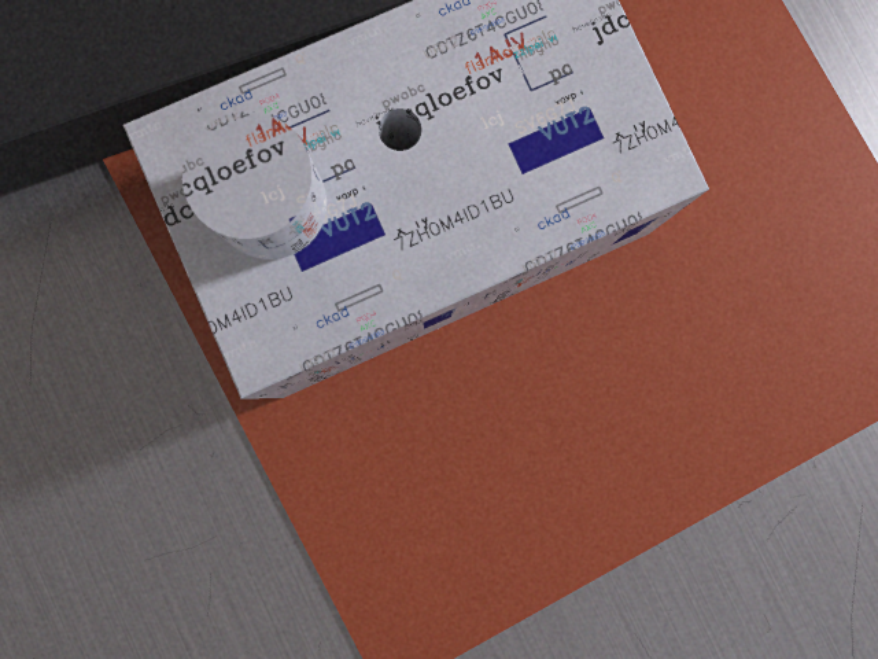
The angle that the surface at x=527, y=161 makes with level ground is 0°.
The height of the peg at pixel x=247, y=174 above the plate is 3 centimetres.
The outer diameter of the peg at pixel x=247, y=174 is 3 centimetres.
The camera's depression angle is 85°.
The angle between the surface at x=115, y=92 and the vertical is 89°.
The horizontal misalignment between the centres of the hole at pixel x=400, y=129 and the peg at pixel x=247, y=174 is 4 centimetres.
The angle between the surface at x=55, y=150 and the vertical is 0°.
